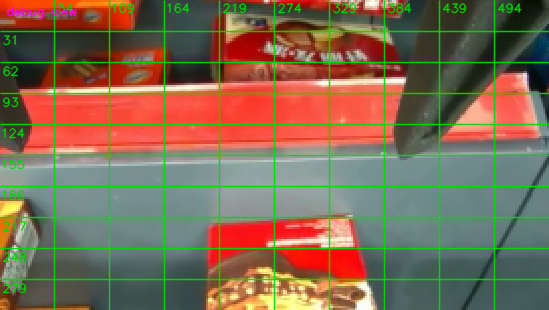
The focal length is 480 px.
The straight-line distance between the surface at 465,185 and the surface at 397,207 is 43 mm.
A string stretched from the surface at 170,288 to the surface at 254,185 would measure 141 mm.
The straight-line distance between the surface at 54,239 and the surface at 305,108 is 196 mm.
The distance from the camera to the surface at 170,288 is 376 mm.
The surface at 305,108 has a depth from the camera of 283 mm.
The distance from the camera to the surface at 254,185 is 290 mm.
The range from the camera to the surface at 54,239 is 323 mm.
